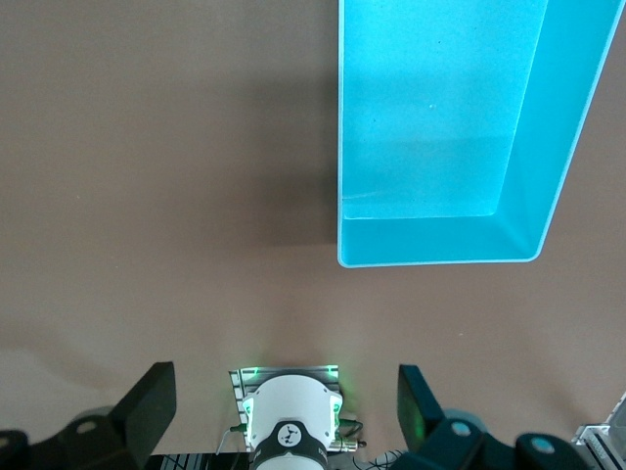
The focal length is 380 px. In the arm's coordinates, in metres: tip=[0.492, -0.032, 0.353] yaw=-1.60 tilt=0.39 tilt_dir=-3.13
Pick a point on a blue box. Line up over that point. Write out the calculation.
Blue box: pixel (466, 93)
Spot straight below the gripper: (298, 148)
Gap right in the picture ≈ 0.201 m
Gap up in the picture ≈ 0.062 m
Picture right, in the arm's axes = (cos(yaw), sin(yaw)) = (cos(-1.60), sin(-1.60)) = (-0.029, -1.000)
Picture up, in the arm's axes = (-sin(yaw), cos(yaw)) = (1.000, -0.029)
Move = gap right * picture right + gap up * picture up = 0.201 * (-0.029, -1.000) + 0.062 * (1.000, -0.029) = (0.056, -0.203) m
New position = tip + move = (0.492, -0.032) + (0.056, -0.203) = (0.548, -0.235) m
Length of the move = sqrt(0.056^2 + (-0.203)^2) = 0.211 m
Already lined up (within 0.02 m)? 0.211 >= 0.02, so no
